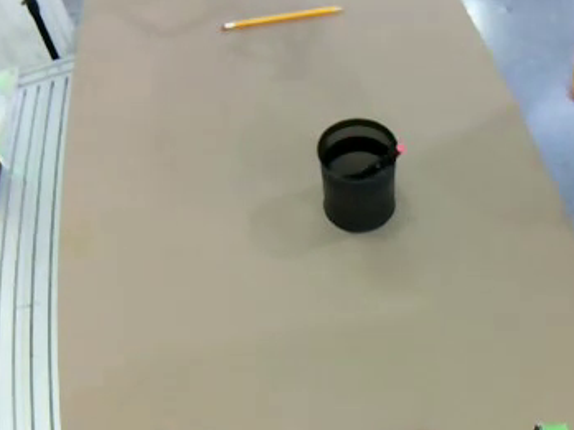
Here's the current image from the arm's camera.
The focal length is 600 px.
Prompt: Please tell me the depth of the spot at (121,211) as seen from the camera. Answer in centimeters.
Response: roughly 71.8 cm

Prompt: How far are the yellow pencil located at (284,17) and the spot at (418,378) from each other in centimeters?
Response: roughly 56.8 cm

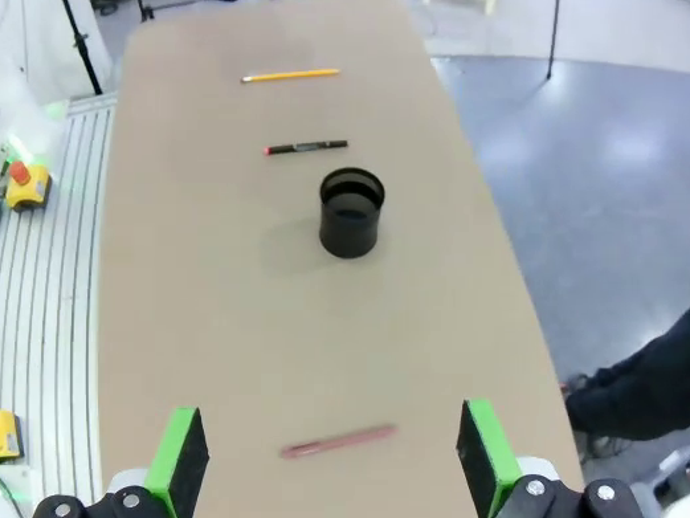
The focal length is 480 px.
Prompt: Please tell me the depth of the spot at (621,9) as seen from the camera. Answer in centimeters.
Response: roughly 288.1 cm

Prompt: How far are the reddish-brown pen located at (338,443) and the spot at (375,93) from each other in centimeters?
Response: roughly 59.1 cm

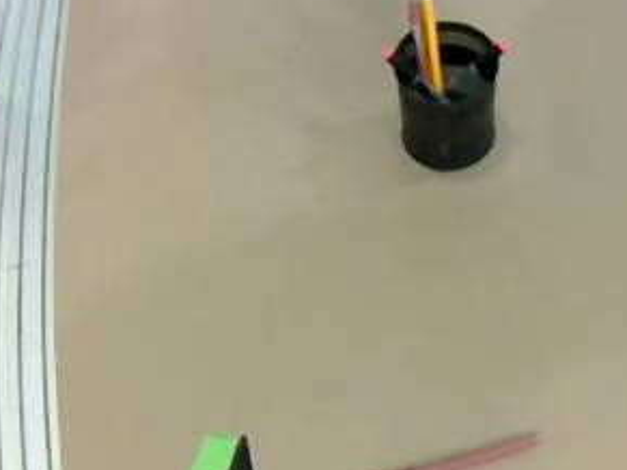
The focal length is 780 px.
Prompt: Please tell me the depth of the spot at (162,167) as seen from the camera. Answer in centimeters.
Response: roughly 70.4 cm

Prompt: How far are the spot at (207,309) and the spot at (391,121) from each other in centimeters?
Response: roughly 22.8 cm

